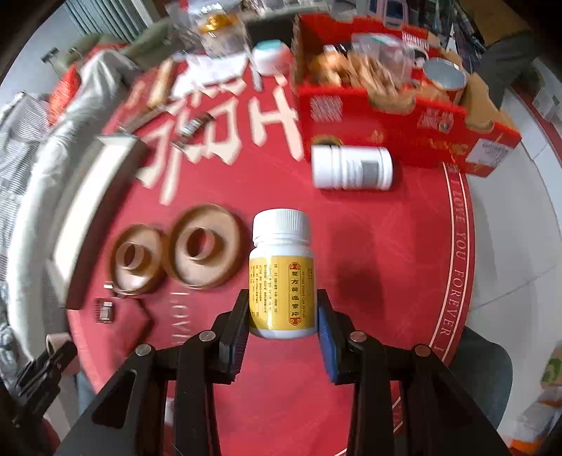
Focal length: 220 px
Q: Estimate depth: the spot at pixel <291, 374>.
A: 162 mm
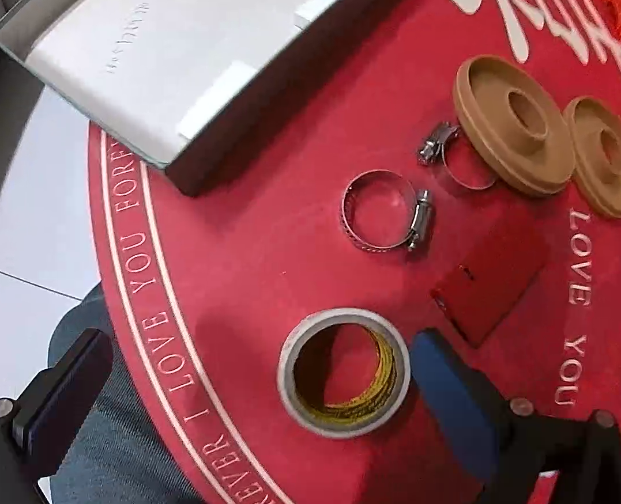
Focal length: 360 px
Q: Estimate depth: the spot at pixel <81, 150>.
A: 602 mm
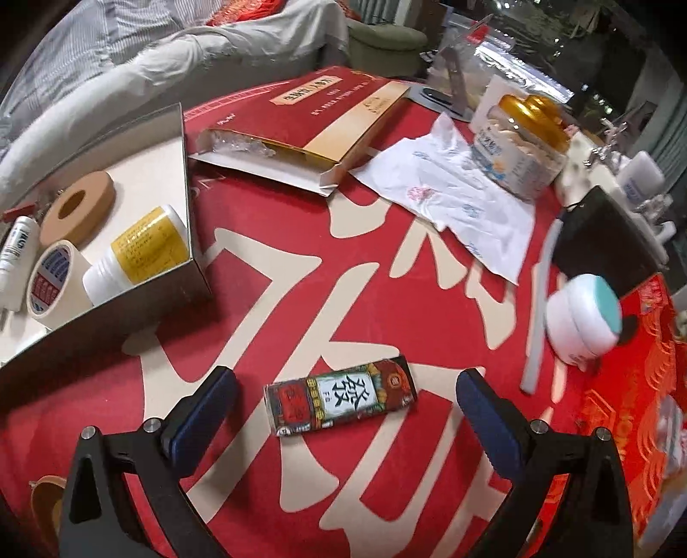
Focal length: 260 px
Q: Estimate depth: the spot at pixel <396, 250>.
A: 162 mm
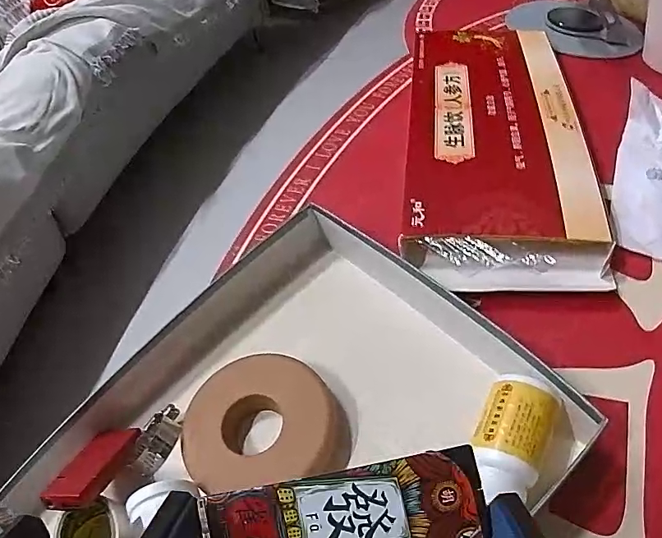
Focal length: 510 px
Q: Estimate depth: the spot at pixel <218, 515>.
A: 102 mm
